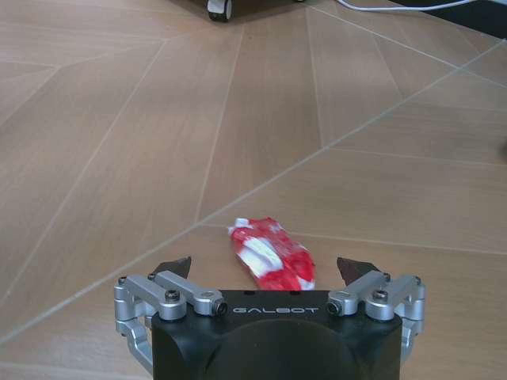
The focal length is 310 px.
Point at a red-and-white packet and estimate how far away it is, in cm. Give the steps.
Location: (280, 264)
Endpoints: (250, 270), (293, 240)
Span in pixels = sqrt((293 - 250)^2 + (270 - 240)^2) = 52 px
True span ≈ 4.6 cm
Distance from the camera = focal length * true span / span in pixels = 310 * 4.6 / 52 = 27.4 cm
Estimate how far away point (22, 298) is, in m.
0.256
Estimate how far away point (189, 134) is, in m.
0.409
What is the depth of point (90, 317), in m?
0.248
